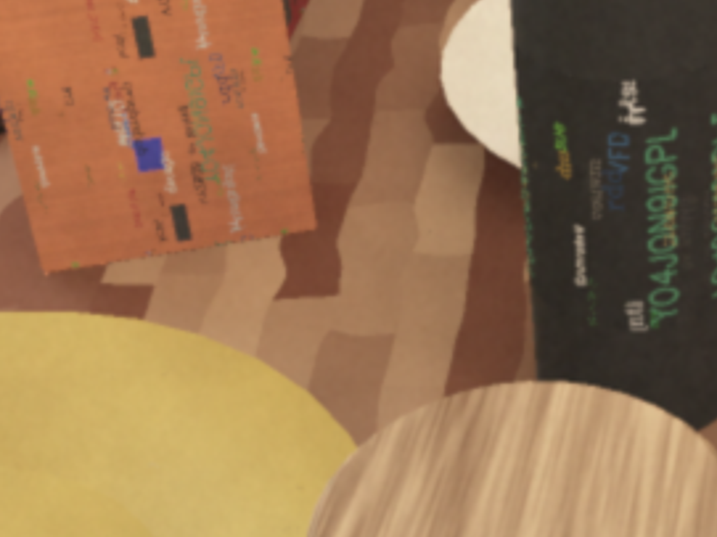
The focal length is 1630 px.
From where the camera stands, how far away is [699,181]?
0.407 metres

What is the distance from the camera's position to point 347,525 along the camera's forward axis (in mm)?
263

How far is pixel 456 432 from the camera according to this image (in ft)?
0.909

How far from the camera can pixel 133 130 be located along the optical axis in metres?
0.530

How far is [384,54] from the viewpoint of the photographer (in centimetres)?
66.0
